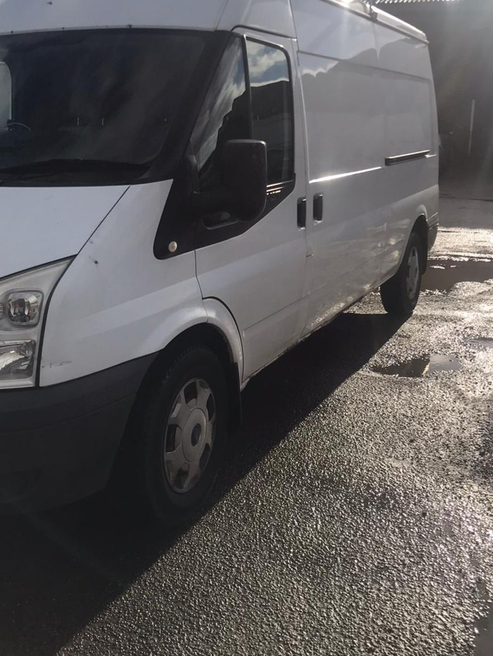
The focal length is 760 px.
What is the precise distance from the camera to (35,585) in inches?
117

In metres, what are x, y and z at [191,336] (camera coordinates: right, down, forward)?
(-0.23, 0.04, 3.24)

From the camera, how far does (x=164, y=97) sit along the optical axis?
324cm

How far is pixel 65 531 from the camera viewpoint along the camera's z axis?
131 inches

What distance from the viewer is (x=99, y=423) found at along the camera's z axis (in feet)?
9.06

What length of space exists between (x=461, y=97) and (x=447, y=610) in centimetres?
2176

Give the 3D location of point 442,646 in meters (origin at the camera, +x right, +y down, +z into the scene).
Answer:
(0.67, 1.09, 2.64)

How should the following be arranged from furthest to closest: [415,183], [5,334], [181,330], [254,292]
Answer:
1. [415,183]
2. [254,292]
3. [181,330]
4. [5,334]

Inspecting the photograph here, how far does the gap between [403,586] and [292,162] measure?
218cm

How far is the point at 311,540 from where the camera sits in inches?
129

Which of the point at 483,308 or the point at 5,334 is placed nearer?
the point at 5,334

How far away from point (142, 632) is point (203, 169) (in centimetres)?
183

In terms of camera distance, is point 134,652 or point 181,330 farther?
point 181,330

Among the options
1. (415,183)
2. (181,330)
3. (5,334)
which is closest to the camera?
(5,334)

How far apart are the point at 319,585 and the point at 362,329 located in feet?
12.7

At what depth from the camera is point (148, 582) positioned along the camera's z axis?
299 cm

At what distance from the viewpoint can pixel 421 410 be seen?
476cm

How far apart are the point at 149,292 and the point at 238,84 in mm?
1163

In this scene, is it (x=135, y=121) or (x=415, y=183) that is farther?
(x=415, y=183)

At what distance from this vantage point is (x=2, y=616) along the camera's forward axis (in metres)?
2.79

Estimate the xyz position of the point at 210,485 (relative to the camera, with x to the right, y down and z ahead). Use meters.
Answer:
(-0.17, 0.74, 3.58)

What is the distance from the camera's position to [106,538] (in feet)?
10.8

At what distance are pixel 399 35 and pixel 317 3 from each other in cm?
210
